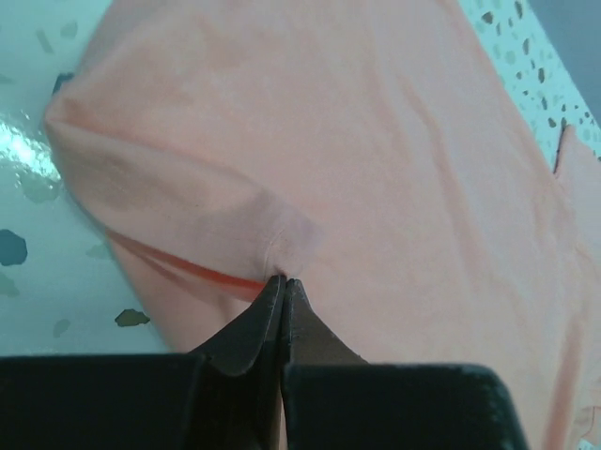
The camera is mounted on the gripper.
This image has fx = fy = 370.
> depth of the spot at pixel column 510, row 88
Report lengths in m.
0.38 meters
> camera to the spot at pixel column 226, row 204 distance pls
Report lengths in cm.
19 centimeters
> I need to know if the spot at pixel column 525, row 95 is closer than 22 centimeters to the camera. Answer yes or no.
no
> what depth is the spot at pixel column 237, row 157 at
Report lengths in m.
0.21 meters
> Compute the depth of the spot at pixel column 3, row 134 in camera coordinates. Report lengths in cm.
15 centimeters
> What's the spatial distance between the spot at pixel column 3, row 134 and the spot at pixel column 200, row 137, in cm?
9 centimeters
